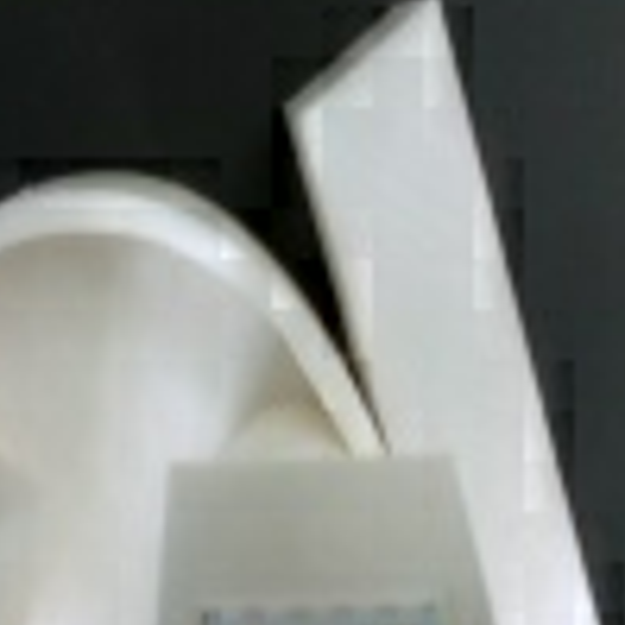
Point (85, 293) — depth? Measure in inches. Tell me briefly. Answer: Roughly 6.0 inches from the viewpoint.
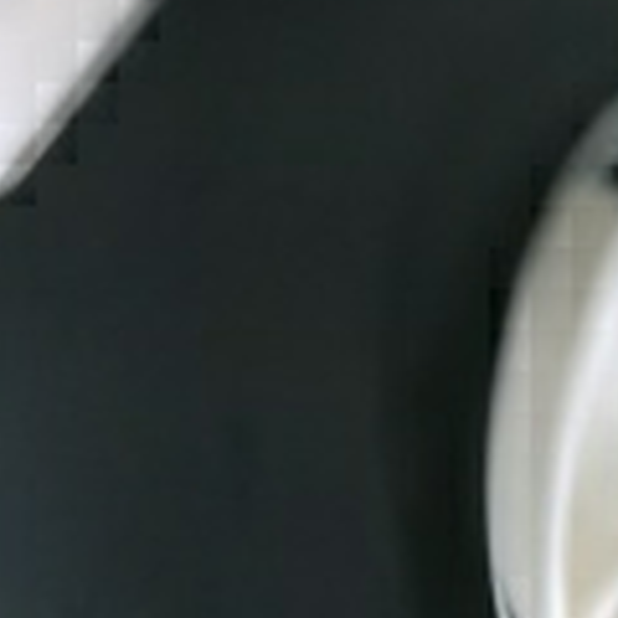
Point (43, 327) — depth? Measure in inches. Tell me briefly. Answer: Roughly 6.7 inches from the viewpoint.
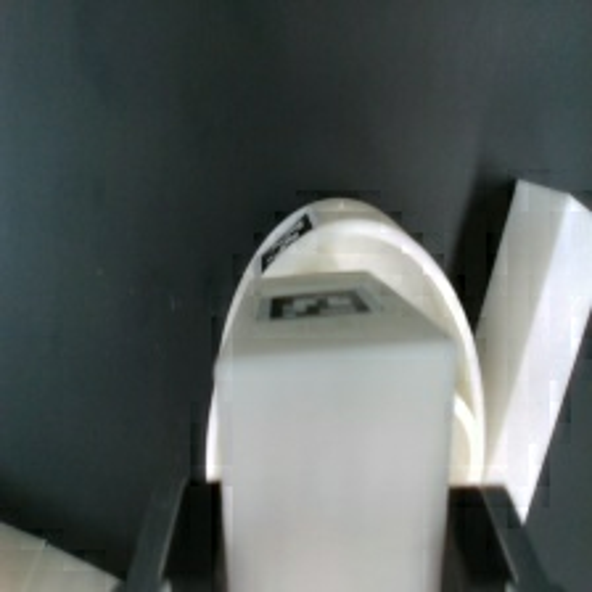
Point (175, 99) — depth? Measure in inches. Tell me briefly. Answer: Roughly 6.1 inches from the viewpoint.
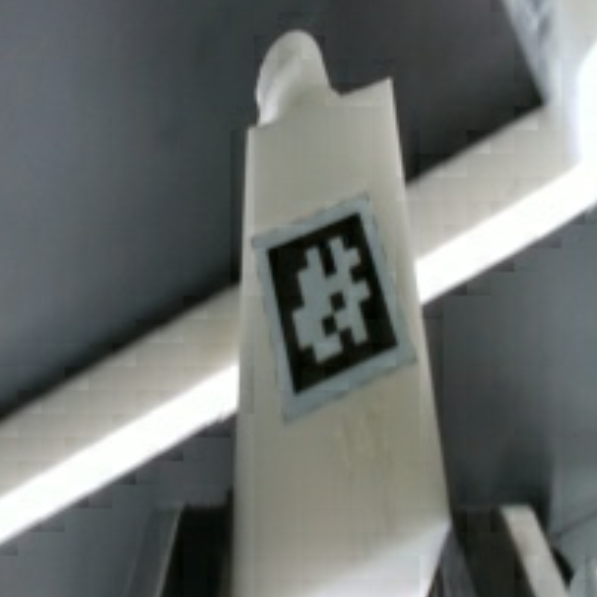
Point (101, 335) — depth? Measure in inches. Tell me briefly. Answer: Roughly 10.4 inches from the viewpoint.
